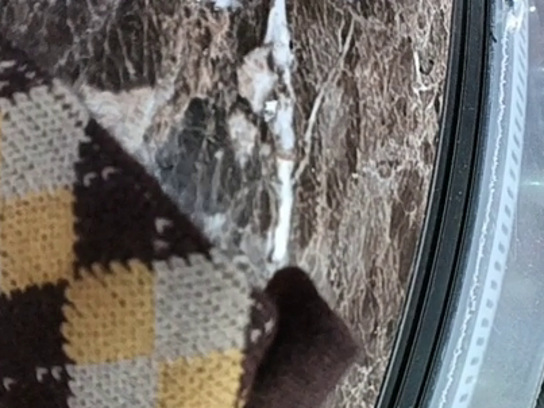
Query: Please verify whether the lens is less than 0.6 m from point 514,392.
1. Yes
2. No
Result: 1.
Query: At what distance from the camera does point 470,160 appear?
1. 0.381 m
2. 0.204 m
3. 1.329 m
4. 0.712 m
Result: 2.
Query: Determine whether point 444,165 or point 29,46 is closer to the camera.
1. point 29,46
2. point 444,165
Result: 1.
Query: Point 446,401: less than 0.12 m from camera?
1. No
2. Yes
Result: 1.
Query: Point 471,387 and point 512,277: which one is nearer to the camera?
1. point 471,387
2. point 512,277
Result: 1.
Query: Quick check: how far is point 444,165 from point 471,387?
1. 0.072 m
2. 0.146 m
3. 0.036 m
Result: 2.
